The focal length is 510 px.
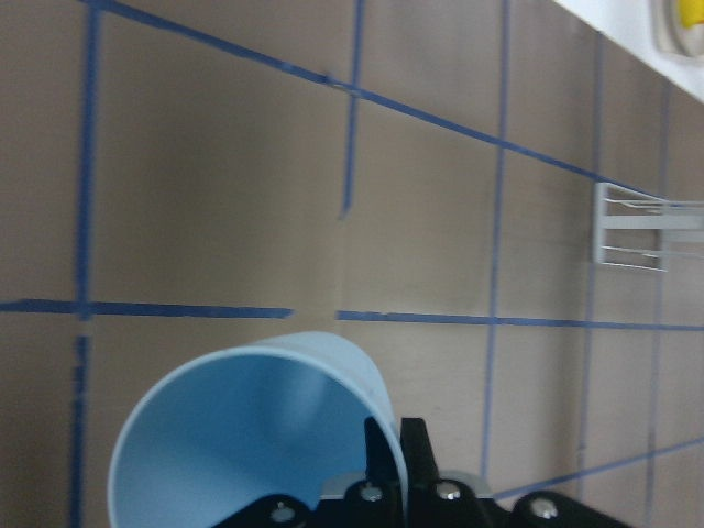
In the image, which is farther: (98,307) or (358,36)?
(358,36)

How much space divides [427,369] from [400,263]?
0.136 meters

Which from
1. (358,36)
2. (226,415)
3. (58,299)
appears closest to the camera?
(226,415)

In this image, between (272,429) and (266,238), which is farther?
(266,238)

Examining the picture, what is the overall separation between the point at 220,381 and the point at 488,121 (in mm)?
571

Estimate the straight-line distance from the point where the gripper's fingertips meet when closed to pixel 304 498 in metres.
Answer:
0.056

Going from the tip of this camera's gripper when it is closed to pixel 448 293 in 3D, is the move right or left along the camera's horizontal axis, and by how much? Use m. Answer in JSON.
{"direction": "right", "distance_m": 0.103}

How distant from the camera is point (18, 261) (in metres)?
0.370

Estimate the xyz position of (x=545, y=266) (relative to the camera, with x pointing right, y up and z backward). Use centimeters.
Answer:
(27.8, -0.1, -74.6)

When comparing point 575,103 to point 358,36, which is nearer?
point 358,36

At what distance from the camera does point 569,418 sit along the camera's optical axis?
0.803 metres

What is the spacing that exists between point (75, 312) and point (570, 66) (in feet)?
2.415

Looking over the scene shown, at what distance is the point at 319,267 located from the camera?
0.520 m

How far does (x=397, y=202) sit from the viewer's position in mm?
577

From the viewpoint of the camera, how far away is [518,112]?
27.41 inches

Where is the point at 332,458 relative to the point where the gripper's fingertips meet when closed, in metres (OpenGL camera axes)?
(-0.022, -0.021, -0.049)

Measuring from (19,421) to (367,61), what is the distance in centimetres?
45.7

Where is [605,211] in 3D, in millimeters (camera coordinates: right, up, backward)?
(410, 89, -836)

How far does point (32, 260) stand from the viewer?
0.375 metres

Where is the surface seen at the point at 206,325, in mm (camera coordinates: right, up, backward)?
(-132, -52, -454)

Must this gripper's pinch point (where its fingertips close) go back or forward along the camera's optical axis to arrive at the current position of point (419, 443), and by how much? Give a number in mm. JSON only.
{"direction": "back", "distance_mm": 22}

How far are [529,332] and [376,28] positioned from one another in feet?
1.507

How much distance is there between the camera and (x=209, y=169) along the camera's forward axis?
44.9 centimetres

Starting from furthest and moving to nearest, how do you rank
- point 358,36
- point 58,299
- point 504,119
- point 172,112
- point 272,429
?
point 504,119
point 358,36
point 172,112
point 58,299
point 272,429

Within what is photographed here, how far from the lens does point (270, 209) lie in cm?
48.5

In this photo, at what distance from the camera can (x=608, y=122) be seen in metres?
0.834

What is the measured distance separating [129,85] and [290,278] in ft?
0.714
